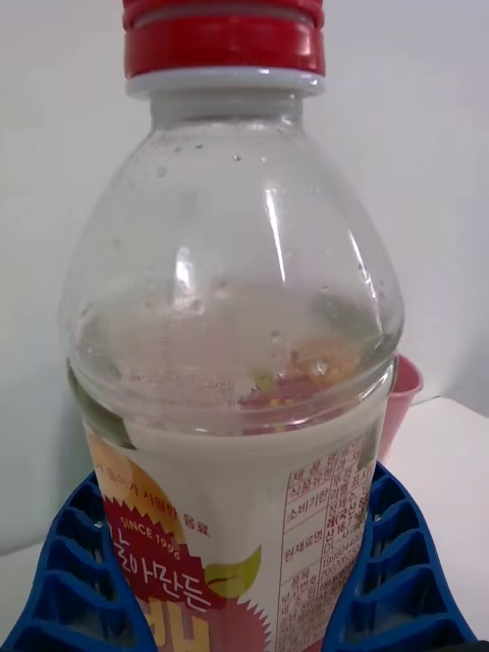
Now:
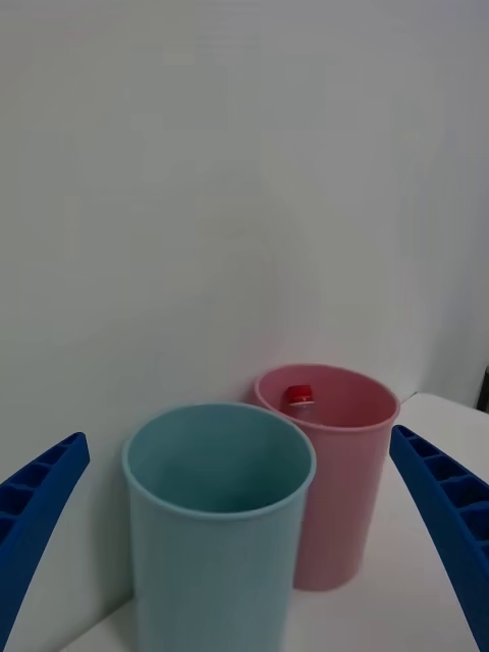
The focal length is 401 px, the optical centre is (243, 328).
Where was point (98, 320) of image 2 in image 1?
[104, 200]
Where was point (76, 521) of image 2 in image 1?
[46, 421]
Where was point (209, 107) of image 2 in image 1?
out of view
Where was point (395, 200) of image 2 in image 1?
[467, 168]
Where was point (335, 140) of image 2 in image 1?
[415, 72]
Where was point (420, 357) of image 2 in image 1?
[454, 357]
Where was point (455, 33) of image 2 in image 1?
out of view
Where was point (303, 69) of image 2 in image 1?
out of view
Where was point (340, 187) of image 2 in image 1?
[409, 133]
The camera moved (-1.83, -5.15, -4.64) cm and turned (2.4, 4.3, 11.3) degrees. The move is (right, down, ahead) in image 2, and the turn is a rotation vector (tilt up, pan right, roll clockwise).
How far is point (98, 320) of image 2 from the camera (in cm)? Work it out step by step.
In image 1: (104, 200)
Lens distortion: small
Without the rotation = (104, 200) rotated by (-2.4, -4.3, -11.3) degrees = (50, 248)
Shift in y = 248 − 320 = -72 px
Pixels from centre = 248 − 328 = -80 px
Depth = (focal length × move down − pixels from centre × move ahead) / shift = (401 × (-5.15) − (-80) × (-4.64)) / (-72) = (-2065.15 − 371.2) / (-72) = -2436.35 / (-72) = 33.8 cm
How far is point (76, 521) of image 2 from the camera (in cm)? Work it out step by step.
In image 1: (46, 421)
Lens distortion: small
Without the rotation = (46, 421) rotated by (-2.4, -4.3, -11.3) degrees = (30, 485)
Shift in x = 30 − 76 = -46 px
Pixels from centre = 30 − 243 = -213 px
Depth = (focal length × move right − pixels from centre × move ahead) / shift = (401 × (-1.83) − (-213) × (-4.64)) / (-46) = (-733.83 − 988.32) / (-46) = -1722.15 / (-46) = 37.4 cm
